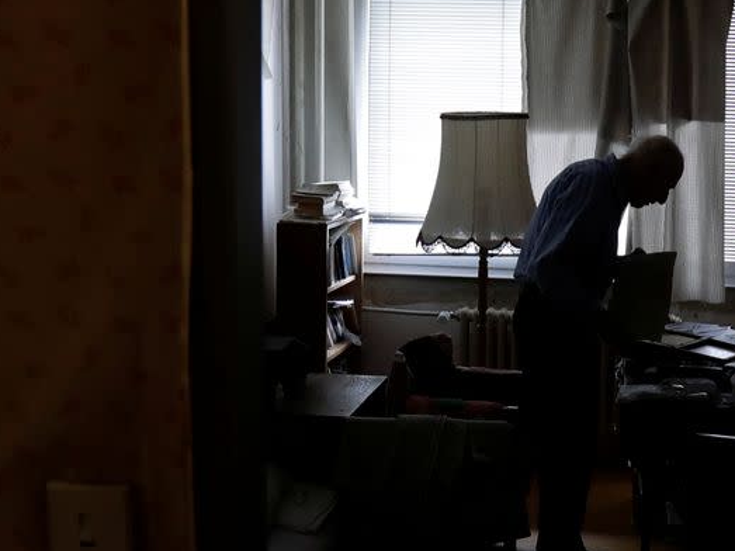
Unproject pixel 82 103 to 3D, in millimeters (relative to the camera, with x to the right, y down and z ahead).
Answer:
(-279, -169, 1070)

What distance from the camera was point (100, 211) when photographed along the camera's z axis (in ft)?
3.55

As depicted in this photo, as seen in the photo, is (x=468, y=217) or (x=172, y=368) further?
(x=468, y=217)

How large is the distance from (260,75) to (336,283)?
10.8 ft

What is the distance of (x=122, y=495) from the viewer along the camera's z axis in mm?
1113

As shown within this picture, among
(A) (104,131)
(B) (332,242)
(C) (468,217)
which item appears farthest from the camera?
(B) (332,242)

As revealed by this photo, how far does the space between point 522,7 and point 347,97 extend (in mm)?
852

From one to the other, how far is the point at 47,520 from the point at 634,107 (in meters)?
3.65

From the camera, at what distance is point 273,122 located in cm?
449

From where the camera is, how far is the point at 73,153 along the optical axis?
1.08 m

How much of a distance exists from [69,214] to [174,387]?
0.20 metres

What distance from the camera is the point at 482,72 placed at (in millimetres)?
4703

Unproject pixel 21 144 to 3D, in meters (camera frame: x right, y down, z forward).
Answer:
(-0.34, -0.13, 1.09)

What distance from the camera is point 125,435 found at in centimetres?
112

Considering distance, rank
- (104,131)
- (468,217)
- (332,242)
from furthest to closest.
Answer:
(332,242) > (468,217) > (104,131)

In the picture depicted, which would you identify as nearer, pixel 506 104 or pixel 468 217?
pixel 468 217

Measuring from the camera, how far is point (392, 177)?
4.86m

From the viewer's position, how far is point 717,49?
170 inches

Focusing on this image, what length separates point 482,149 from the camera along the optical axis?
12.0ft

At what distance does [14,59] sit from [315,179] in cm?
369

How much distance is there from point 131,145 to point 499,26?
12.5ft

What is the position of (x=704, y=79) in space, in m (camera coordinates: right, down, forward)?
(1.39, -0.81, 4.34)

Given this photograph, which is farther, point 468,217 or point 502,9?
point 502,9
